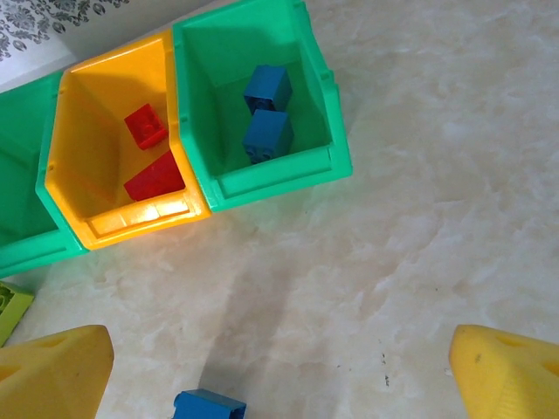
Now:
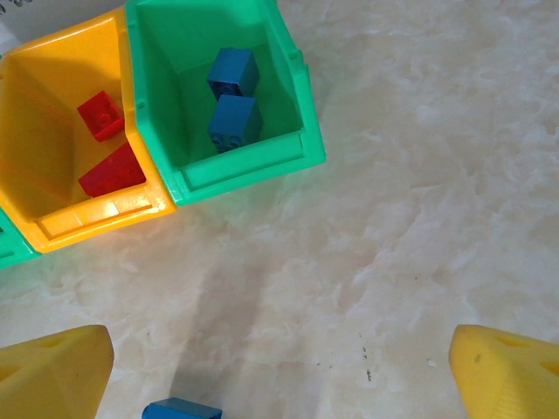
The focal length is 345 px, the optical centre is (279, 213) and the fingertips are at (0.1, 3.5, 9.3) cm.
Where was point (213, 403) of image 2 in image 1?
[238, 397]
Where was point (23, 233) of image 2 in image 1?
[75, 231]
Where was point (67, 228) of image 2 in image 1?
[113, 228]
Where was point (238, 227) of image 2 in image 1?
[267, 233]
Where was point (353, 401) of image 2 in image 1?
[370, 403]
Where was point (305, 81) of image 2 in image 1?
[335, 99]
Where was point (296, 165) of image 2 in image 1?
[324, 177]
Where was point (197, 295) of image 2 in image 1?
[227, 295]
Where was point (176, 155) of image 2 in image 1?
[213, 165]
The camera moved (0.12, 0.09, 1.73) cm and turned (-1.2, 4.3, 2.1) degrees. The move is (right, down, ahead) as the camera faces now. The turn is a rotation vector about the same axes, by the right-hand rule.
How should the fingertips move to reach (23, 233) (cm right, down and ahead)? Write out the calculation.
Match in image 1: (75, 231)
Lens distortion: small, but the parallax is too slight for a reliable depth
Estimated depth ≈ 26.2 cm
Right of the camera ≈ -19.8 cm
Down from the camera ≈ 1.6 cm
Offset = (right, down, depth) − fingertips = (-19.8, 1.6, 26.2) − (0.1, 3.5, 9.3) = (-19.9, -1.9, 16.9) cm
Between the fingers? no
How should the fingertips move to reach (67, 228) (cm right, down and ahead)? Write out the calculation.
Match in image 1: (113, 228)
Lens distortion: small
Corrected for the turn = (113, 228) rotated by (1.2, -4.3, -2.1) degrees = (81, 228)
Disparity in x = 81 − 67 = 14 px
Pixels from centre = 81 − 279 = -198 px
Depth = (focal length × move right − pixels from centre × move ahead) / disparity = (345 × 0.12 − (-198) × 1.73) / 14 = (41.4 − (-342.54)) / 14 = 383.94 / 14 = 27.4 cm
Right of the camera ≈ -17.1 cm
Down from the camera ≈ 1.2 cm
Offset = (right, down, depth) − fingertips = (-17.1, 1.2, 27.4) − (0.1, 3.5, 9.3) = (-17.2, -2.3, 18.1) cm
Between the fingers? no
